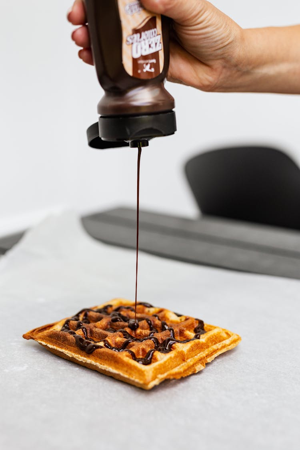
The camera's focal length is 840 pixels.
The camera's distance to the chocolate syrup stream comes out to 58.9 cm.
Depth comparison of the spot at [234, 281] and the golden brown waffle: the farther is the spot at [234, 281].
The vector from the chocolate syrup stream located at [137, 226] to the spot at [209, 77] has a length of 17.6 cm.
From the viewpoint of this photo, the black bottle cap is 51.0 cm away.
